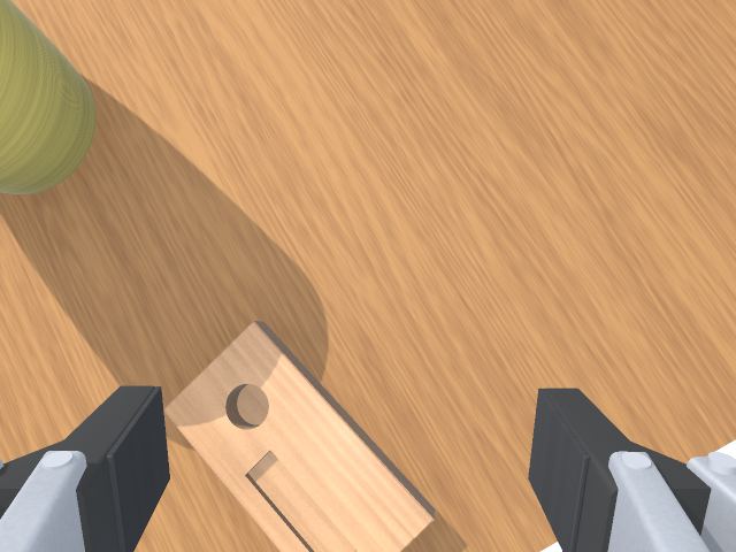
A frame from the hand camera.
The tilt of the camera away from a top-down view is 10°.
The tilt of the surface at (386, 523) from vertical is 90°.
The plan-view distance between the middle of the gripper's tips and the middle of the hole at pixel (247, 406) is 4.3 centimetres.
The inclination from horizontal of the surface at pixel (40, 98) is 84°.
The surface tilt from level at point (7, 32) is 86°.
